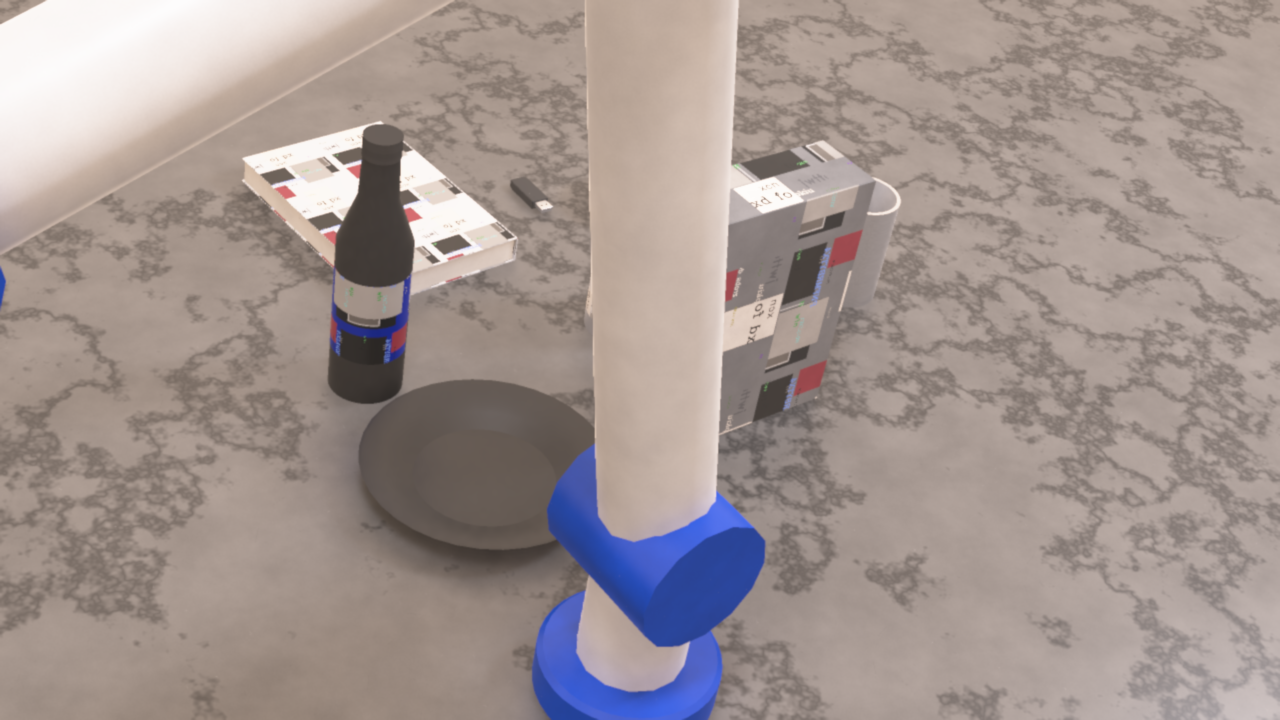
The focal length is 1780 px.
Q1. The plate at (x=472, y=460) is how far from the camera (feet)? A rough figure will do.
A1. 4

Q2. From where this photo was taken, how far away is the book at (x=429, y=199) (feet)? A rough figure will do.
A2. 5

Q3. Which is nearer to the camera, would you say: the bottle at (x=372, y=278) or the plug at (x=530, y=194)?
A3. bottle

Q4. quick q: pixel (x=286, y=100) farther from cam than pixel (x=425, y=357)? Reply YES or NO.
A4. YES.

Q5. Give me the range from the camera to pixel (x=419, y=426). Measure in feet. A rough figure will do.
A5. 5

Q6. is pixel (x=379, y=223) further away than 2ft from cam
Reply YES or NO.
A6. YES.

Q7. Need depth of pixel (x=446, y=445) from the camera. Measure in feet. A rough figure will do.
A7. 5

